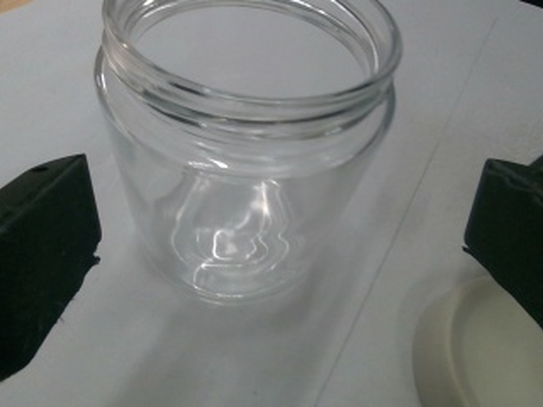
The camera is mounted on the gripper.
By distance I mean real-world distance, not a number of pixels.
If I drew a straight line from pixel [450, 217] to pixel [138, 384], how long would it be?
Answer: Approximately 0.171 meters.
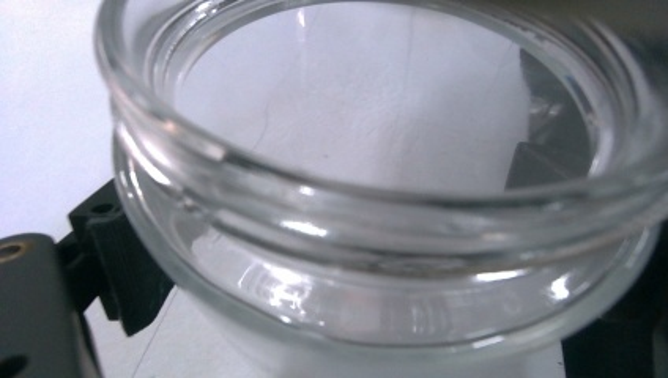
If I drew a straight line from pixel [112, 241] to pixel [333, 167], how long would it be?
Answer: Approximately 0.158 meters.
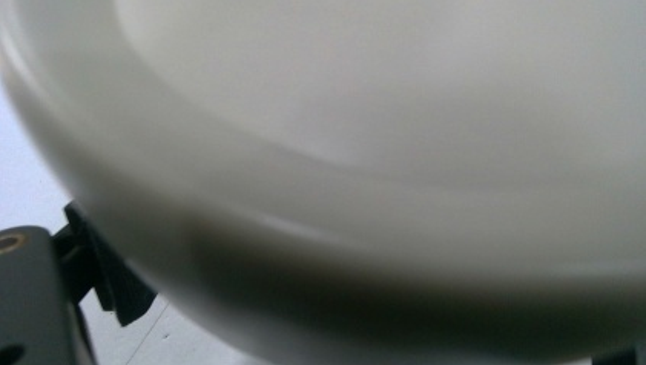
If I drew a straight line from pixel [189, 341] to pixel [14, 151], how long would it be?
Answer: Approximately 0.164 meters.
